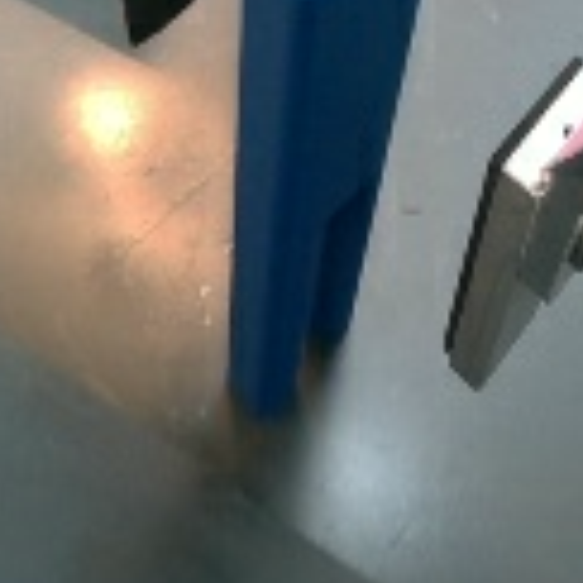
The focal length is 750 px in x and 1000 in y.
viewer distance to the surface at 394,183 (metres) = 0.232
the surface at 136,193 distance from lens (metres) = 0.221
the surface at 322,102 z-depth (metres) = 0.128
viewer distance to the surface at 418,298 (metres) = 0.213
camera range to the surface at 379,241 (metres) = 0.221
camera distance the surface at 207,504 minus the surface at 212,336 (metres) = -0.040
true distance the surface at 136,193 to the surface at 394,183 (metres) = 0.079
